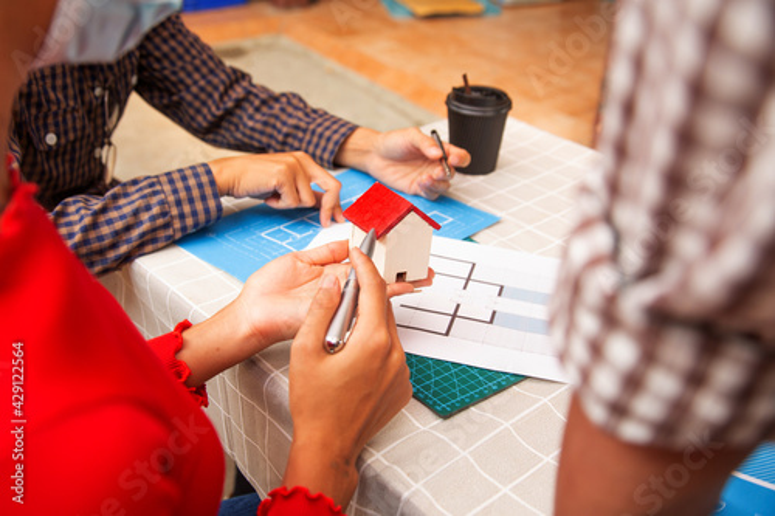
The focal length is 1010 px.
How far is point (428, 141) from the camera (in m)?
1.312
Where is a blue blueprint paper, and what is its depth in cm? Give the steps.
Position in the image: (303, 227)
Edge pixels: (182, 245), (498, 217)
Apparent span = √((498 − 182)² + (245 − 217)²) = 317 px
True span ≈ 38.3 cm
Depth = focal length × true span ÷ apparent span = 1010 × 38.3 ÷ 317 = 122.0 cm
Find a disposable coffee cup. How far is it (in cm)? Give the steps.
Position in the image: (478, 124)
Edge pixels: (476, 86), (479, 174)
Apparent span = √((479 − 476)² + (174 − 86)²) = 88 px
True span ≈ 11.9 cm
Depth = focal length × true span ÷ apparent span = 1010 × 11.9 ÷ 88 = 136.6 cm
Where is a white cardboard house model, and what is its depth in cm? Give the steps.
Position in the image: (392, 233)
Edge pixels: (365, 192), (425, 276)
Apparent span = √((425 − 365)² + (276 − 192)²) = 103 px
True span ≈ 10.9 cm
Depth = focal length × true span ÷ apparent span = 1010 × 10.9 ÷ 103 = 106.9 cm
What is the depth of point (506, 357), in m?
1.020
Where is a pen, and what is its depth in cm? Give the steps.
Position in the image: (347, 304)
Edge pixels: (330, 352), (372, 230)
Apparent span = √((372 − 330)² + (352 − 230)²) = 129 px
True span ≈ 11.7 cm
Depth = focal length × true span ÷ apparent span = 1010 × 11.7 ÷ 129 = 91.6 cm
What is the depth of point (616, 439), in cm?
66.5
